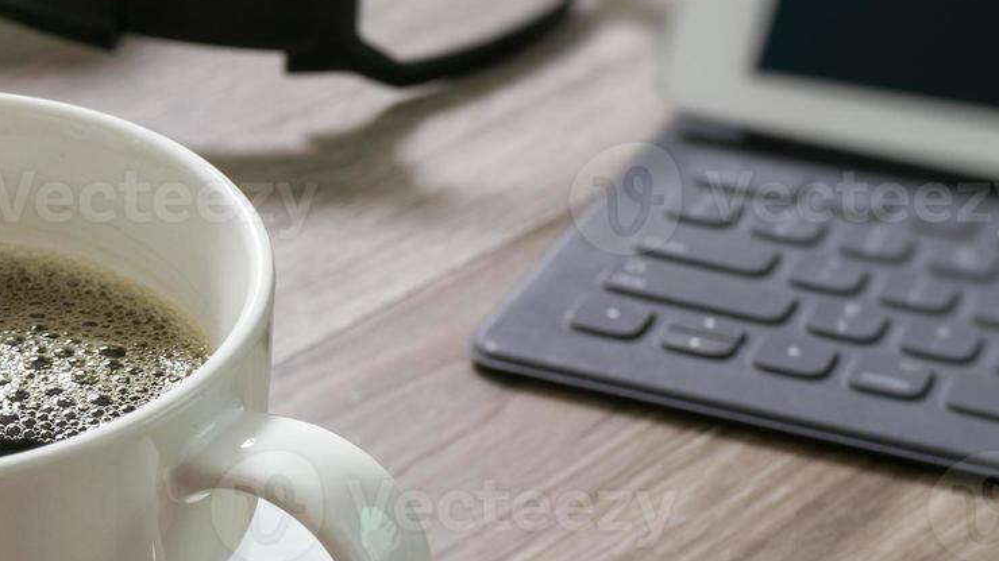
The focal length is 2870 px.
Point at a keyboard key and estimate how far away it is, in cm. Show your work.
Location: (702, 290)
Edge pixels: (610, 274), (794, 308)
Size in the image = √((794 - 610)² + (308 - 274)²) = 187 px
Physical size ≈ 3.2 cm
Distance from the camera = focal length × physical size / size in the image = 2870 × 3.2 / 187 = 49.1 cm
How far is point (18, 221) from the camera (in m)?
0.419
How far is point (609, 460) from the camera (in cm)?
46.2
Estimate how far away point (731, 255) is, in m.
0.501
